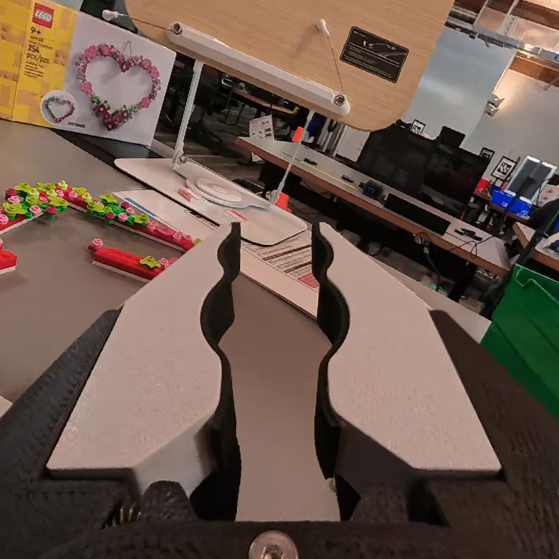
Of the surface at (391, 86) and the surface at (350, 280), the camera is closer to the surface at (350, 280).
Ranking the surface at (389, 199) and the surface at (281, 460) by depth, the farther comes out as the surface at (389, 199).
Along the camera's viewing axis, the surface at (159, 172) is 52.9 cm out.
Along the depth axis, the surface at (475, 292) lies beyond the surface at (411, 187) by 71.6 cm.
